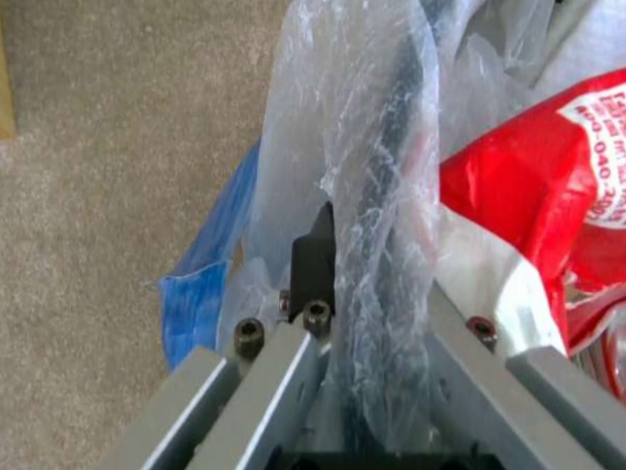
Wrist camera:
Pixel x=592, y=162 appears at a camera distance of 13 centimeters.
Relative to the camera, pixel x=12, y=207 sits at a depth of 33 centimeters.
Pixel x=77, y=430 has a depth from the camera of 33 centimeters.
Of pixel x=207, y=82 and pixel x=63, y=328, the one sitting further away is pixel x=207, y=82.
